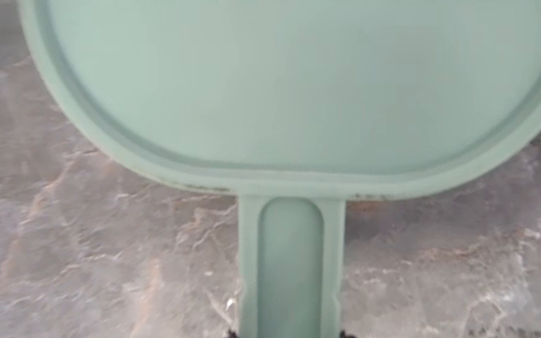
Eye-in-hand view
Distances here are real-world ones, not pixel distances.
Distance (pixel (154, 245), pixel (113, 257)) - 15 millimeters
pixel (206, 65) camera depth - 92 millimeters
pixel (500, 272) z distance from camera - 125 millimeters
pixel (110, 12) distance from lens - 93 millimeters
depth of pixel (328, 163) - 91 millimeters
